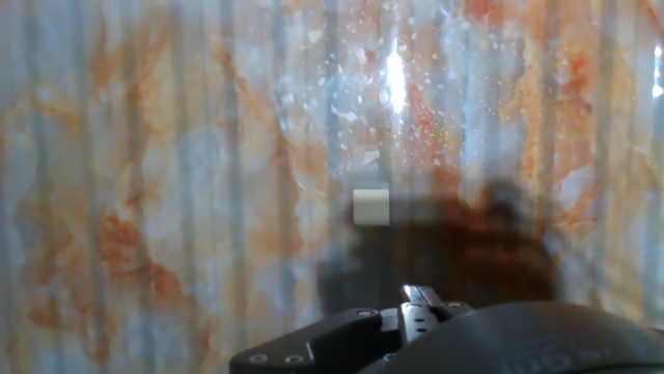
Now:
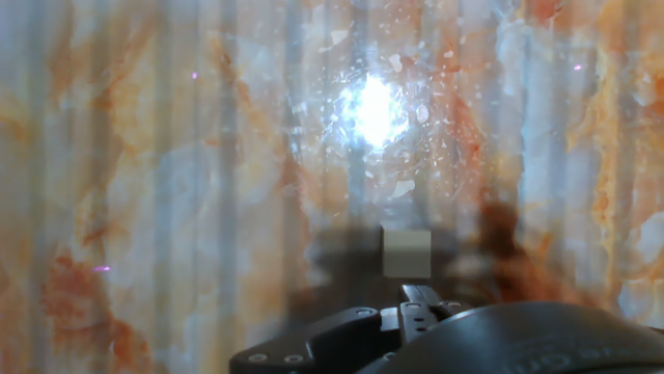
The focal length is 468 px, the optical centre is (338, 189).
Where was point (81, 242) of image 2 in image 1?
[124, 205]
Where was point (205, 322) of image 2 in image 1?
[222, 263]
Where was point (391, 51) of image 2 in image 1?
[357, 47]
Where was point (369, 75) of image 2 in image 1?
[340, 67]
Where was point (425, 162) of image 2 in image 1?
[387, 135]
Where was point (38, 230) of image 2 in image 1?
[91, 196]
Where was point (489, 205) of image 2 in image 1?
[438, 168]
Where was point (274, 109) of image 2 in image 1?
[266, 97]
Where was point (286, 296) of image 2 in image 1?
[283, 243]
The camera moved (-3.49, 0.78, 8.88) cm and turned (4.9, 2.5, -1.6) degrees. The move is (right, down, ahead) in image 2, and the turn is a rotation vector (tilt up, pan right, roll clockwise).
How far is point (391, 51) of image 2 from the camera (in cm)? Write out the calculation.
Same point in image 1: (357, 47)
Lens distortion: small
Without the rotation = (357, 47) rotated by (-4.9, -2.5, 1.6) degrees = (340, 90)
Shift in x = 340 - 391 = -51 px
Pixels from centre = 340 - 338 = 2 px
Depth = (focal length * move right - pixels from centre * move ahead) / shift = (468 * (-3.49) - 2 * 8.88) / (-51) = (-1633.32 - 17.76) / (-51) = -1651.08 / (-51) = 32.4 cm
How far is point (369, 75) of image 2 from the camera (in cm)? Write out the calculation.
Same point in image 1: (340, 67)
Lens distortion: small
Without the rotation = (340, 67) rotated by (-4.9, -2.5, 1.6) degrees = (323, 109)
Shift in x = 323 - 369 = -46 px
Pixels from centre = 323 - 338 = -15 px
Depth = (focal length * move right - pixels from centre * move ahead) / shift = (468 * (-3.49) - (-15) * 8.88) / (-46) = (-1633.32 - (-133.2)) / (-46) = -1500.12 / (-46) = 32.6 cm
